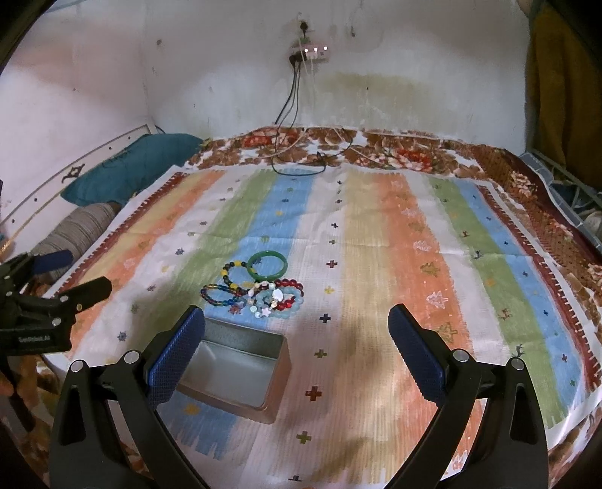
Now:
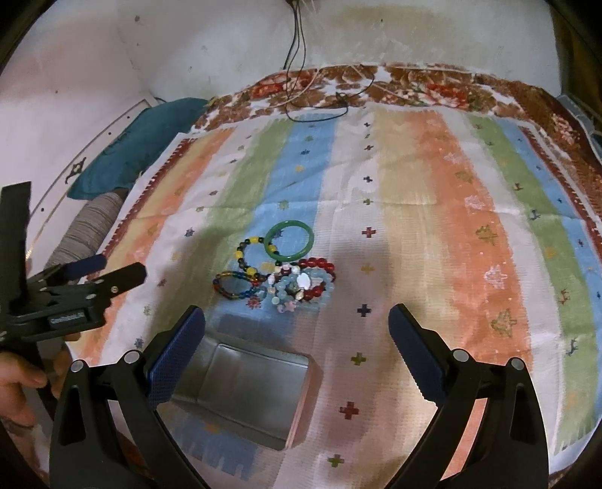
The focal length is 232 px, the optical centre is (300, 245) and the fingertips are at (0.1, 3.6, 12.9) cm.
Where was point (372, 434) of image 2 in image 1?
[334, 413]
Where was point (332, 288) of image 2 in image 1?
[300, 301]
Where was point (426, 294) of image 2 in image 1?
[375, 310]
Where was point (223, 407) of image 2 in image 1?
[201, 391]
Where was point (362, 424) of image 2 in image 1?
[325, 405]
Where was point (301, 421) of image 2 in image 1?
[272, 402]
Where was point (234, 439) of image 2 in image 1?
[210, 419]
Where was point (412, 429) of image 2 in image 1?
[370, 411]
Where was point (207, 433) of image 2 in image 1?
[185, 415]
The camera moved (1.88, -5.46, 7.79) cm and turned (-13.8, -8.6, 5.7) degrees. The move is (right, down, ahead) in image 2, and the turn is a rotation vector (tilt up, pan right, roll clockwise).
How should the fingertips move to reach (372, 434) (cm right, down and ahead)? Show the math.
Match in image 1: (334, 413)
Lens distortion: too large to triangulate
Estimated depth ≈ 16.4 cm
Right of the camera ≈ 7.1 cm
Down from the camera ≈ 18.6 cm
Offset = (right, down, depth) - fingertips = (7.1, 18.6, 16.4) - (0.1, 3.6, 12.9) = (7.0, 15.0, 3.5) cm
Is that point where the fingertips would close? no
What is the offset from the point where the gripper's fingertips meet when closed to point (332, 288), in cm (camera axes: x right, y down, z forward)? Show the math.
Match in image 1: (300, 301)
Lens distortion: small
Without the rotation = (300, 301) rotated by (13.8, 8.6, -5.7) degrees = (337, 242)
Disparity in y = 242 - 288 = -46 px
Pixels from centre = 242 - 245 = -3 px
Depth = (focal length * move down - pixels from centre * move ahead) / disparity = (232 * (-5.46) - (-3) * 7.79) / (-46) = (-1266.72 - (-23.37)) / (-46) = -1243.35 / (-46) = 27.0 cm
Right of the camera = (x - centre x) * depth / focal length = (332 - 300) * 27.0 / 232 = 3.7 cm
Down from the camera = (y - centre y) * depth / focal length = (288 - 245) * 27.0 / 232 = 5.0 cm
Offset = (right, down, depth) - fingertips = (3.7, 5.0, 27.0) - (0.1, 3.6, 12.9) = (3.6, 1.4, 14.1) cm
Is that point where the fingertips would close? no
